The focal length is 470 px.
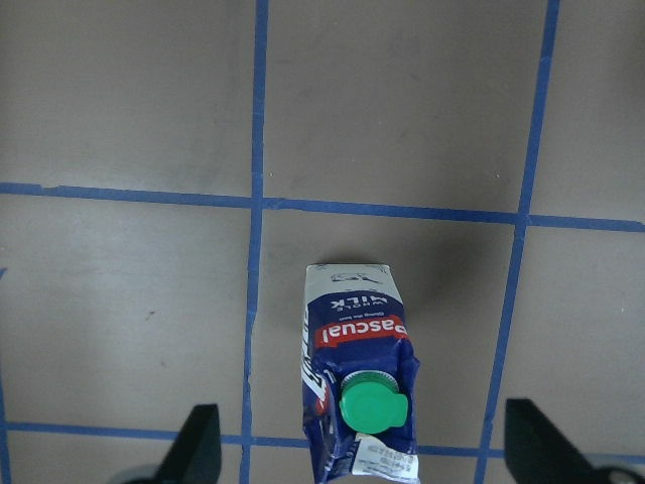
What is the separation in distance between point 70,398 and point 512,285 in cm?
44.2

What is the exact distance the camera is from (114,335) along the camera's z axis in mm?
446

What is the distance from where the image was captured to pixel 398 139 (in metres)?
0.406

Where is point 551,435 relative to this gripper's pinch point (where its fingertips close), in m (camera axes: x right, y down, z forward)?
(0.047, -0.008, -0.040)

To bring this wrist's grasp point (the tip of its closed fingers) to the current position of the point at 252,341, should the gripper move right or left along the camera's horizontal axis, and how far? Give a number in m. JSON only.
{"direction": "left", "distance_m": 0.081}

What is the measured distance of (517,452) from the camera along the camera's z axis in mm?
135

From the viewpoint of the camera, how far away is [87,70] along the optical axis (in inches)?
15.43

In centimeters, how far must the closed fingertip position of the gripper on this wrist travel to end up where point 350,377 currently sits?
9.6

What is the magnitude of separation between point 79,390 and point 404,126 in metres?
0.399

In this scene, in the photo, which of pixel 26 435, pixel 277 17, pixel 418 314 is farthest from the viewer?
pixel 26 435

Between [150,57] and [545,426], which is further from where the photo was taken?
[150,57]

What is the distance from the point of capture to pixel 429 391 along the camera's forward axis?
46.0cm

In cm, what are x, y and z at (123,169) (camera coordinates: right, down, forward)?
(-17.6, -6.3, 41.1)

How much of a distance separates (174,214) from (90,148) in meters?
0.090

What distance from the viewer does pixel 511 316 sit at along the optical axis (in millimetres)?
442

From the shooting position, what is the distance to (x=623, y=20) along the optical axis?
1.260ft

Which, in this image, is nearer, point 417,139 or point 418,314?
point 417,139

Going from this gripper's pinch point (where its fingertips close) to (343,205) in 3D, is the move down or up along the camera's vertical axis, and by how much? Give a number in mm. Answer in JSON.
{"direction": "up", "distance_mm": 91}

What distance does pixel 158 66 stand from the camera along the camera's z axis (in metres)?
0.391

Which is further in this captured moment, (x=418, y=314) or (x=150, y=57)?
(x=418, y=314)

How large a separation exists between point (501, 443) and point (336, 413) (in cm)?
31.5

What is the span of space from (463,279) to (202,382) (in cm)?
26.9

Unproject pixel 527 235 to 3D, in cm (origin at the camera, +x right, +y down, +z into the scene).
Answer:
(18.4, -0.6, 42.5)

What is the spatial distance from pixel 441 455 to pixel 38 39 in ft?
1.745

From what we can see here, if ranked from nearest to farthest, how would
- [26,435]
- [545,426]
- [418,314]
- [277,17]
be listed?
[545,426] < [277,17] < [418,314] < [26,435]

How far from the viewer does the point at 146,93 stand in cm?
39.6

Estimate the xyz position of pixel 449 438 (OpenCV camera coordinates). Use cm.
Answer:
(12.6, 19.7, 47.1)
